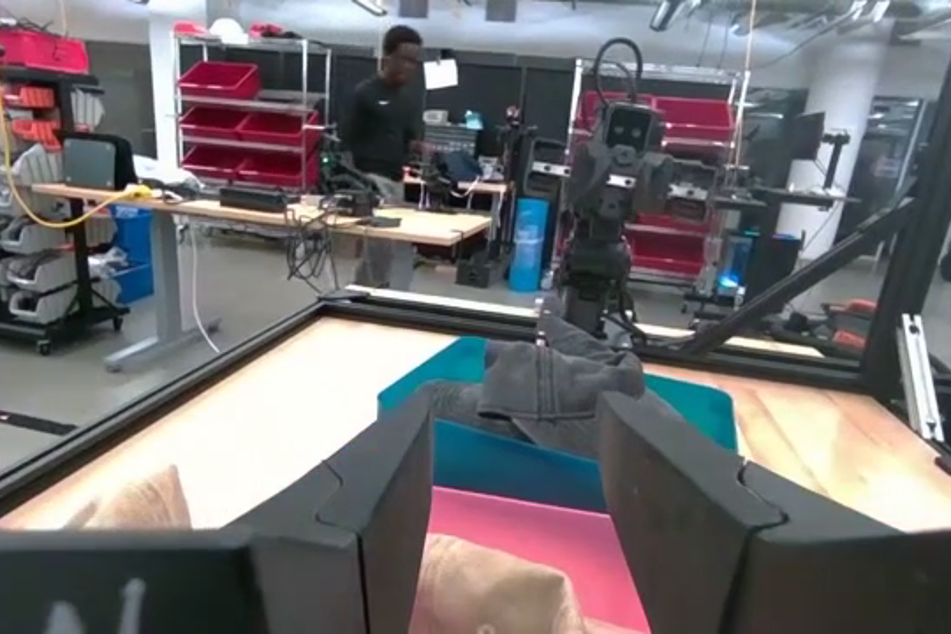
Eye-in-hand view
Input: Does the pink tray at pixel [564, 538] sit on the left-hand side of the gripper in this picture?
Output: no
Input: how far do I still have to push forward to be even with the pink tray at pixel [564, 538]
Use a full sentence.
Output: The axial distance from the jaws to the pink tray at pixel [564, 538] is 16.3cm.
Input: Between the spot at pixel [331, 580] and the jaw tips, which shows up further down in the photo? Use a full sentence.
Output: In the photo, the spot at pixel [331, 580] appears further down.
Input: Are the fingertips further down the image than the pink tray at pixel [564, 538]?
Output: No.
